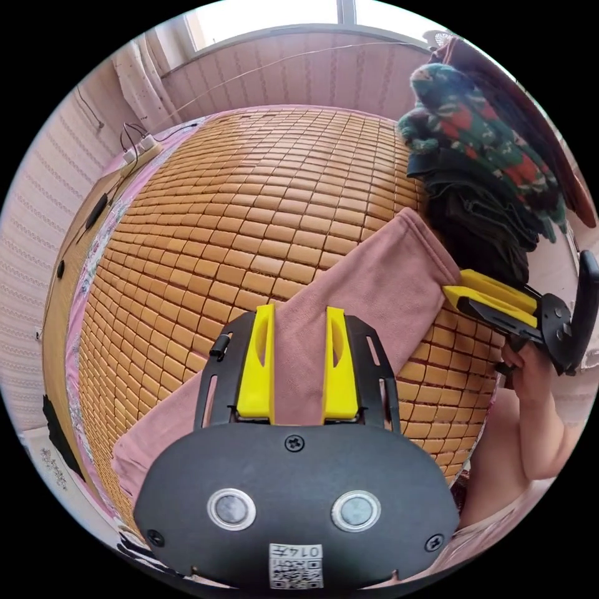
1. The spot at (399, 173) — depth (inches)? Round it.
9
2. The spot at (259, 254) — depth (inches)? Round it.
8
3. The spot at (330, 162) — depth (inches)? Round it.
10
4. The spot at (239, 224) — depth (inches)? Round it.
9
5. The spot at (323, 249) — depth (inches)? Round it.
8
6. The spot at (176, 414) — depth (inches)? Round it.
7
